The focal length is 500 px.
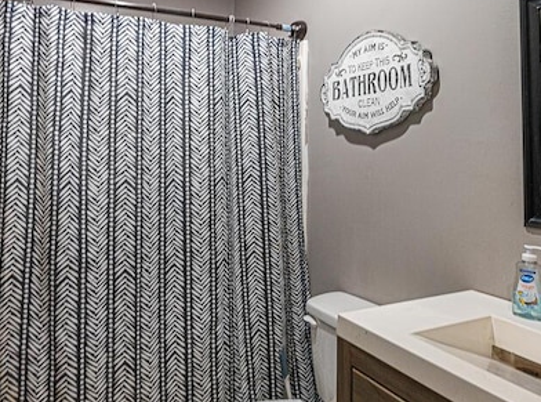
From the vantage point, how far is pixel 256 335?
211cm

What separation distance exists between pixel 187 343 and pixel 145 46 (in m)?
1.15

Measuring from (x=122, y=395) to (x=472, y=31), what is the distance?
174 centimetres

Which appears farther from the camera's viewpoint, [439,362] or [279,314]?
[279,314]

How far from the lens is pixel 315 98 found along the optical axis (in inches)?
86.2

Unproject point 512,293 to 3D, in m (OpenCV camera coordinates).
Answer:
(0.62, 0.24, 1.23)

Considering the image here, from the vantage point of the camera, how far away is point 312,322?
191cm

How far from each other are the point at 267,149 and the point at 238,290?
1.96 feet

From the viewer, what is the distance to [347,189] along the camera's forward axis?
6.48 ft

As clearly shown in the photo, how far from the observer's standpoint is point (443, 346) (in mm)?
1116

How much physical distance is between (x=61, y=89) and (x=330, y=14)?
107 centimetres

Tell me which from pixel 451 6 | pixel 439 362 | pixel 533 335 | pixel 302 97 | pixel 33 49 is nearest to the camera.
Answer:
pixel 439 362

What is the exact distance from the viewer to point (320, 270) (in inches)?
86.2

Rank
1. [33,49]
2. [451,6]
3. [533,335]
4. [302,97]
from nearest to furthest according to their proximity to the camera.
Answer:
[533,335] < [451,6] < [33,49] < [302,97]

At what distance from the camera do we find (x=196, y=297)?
201cm

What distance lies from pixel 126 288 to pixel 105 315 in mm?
119

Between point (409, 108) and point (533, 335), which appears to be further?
point (409, 108)

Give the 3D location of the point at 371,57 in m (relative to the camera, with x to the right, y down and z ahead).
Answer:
(0.37, -0.51, 1.76)

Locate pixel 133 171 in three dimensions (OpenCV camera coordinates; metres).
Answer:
(-0.51, -0.11, 1.94)

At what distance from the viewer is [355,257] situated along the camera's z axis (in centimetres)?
194

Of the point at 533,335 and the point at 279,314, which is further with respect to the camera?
the point at 279,314

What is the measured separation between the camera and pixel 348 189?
197 cm

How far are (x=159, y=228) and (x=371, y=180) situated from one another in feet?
2.72
